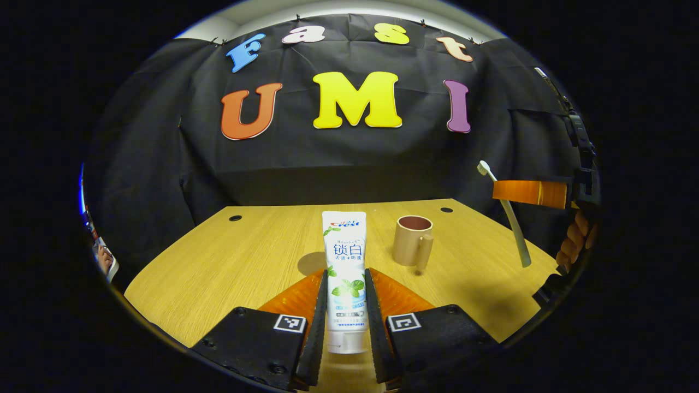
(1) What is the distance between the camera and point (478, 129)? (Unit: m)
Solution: 0.559 m
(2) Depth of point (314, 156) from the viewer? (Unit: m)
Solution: 0.611 m
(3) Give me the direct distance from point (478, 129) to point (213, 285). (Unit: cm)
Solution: 107.2 cm
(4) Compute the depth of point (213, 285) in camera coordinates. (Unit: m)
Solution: 0.227 m
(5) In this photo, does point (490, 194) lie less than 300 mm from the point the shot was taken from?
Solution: no
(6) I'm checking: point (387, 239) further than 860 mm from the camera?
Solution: no
